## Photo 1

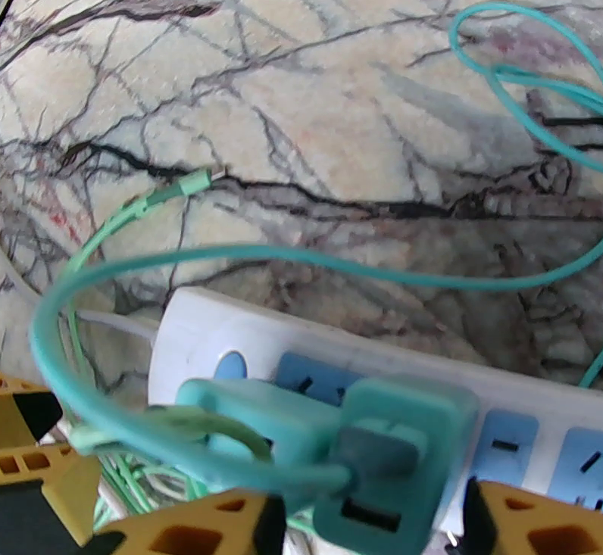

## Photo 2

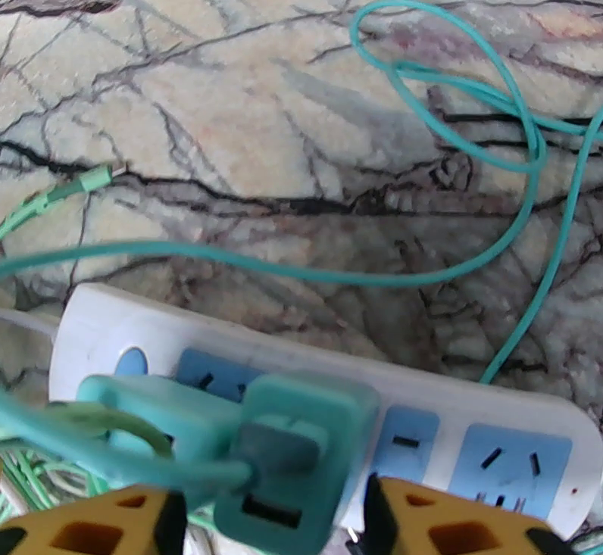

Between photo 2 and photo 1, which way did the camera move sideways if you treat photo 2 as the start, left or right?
left
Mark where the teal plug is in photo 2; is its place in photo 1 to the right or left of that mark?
right
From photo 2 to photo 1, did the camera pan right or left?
left
